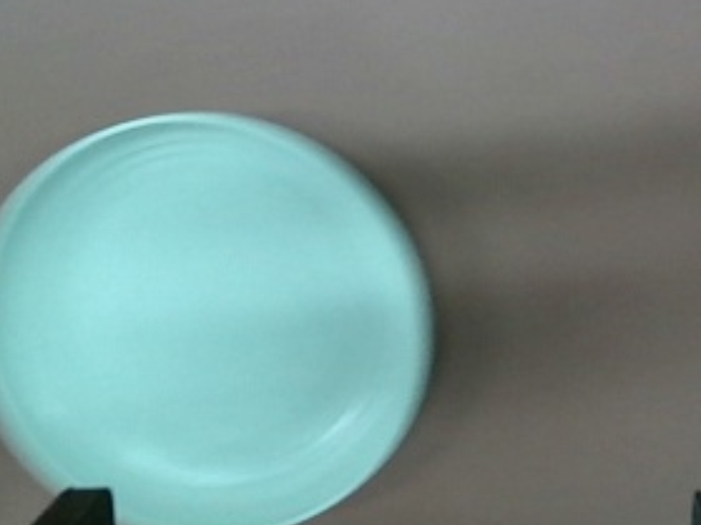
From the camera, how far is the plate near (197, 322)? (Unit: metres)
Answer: ~0.466 m
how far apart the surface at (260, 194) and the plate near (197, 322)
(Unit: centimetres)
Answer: ~6.8 cm
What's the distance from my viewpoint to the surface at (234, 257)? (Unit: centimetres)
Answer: ~45.4 cm
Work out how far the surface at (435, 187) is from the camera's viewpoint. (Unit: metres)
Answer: ~0.440 m
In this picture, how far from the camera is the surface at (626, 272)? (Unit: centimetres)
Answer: ~44.2 cm
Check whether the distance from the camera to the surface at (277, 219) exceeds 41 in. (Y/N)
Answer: N
